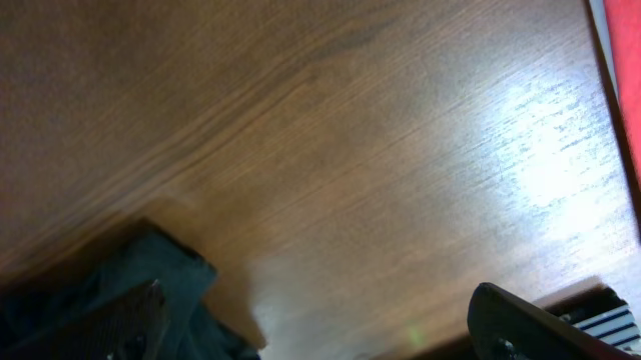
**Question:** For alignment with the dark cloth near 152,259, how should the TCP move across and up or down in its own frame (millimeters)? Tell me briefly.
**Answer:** You'd move 146 mm left and 111 mm down.

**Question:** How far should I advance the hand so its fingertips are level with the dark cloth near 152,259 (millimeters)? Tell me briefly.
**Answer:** About 156 mm.

